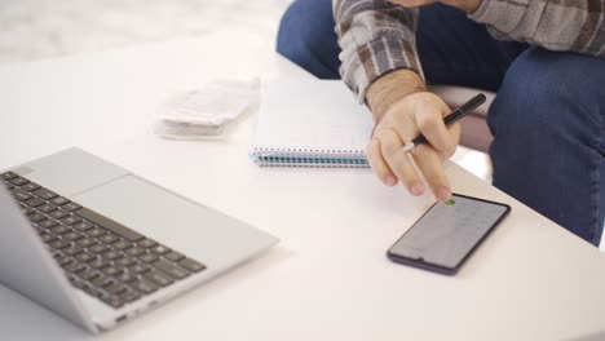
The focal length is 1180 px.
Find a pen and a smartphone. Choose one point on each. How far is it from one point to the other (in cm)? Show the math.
Pen: pixel (450, 119), depth ≈ 137.6 cm
Smartphone: pixel (447, 234), depth ≈ 127.1 cm
Difference in the image plane ≈ 12.9 cm
Depth difference = 137.6 − 127.1 = 10.5 cm
Total distance = √(difference in the image plane² + depth difference²) = √(12.9² + 10.5²) = 16.6 cm
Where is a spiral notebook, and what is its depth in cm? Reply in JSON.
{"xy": [312, 125], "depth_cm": 151.3}
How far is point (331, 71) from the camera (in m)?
1.969
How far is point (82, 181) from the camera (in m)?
1.381
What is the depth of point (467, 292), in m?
1.193
